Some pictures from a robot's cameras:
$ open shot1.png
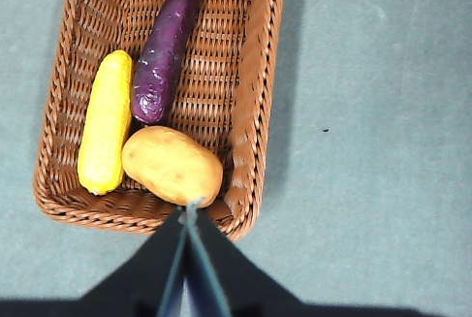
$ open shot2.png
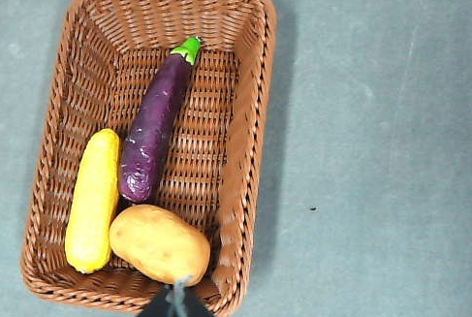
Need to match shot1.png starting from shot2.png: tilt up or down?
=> down
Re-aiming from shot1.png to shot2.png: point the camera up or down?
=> up
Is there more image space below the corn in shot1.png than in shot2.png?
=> yes
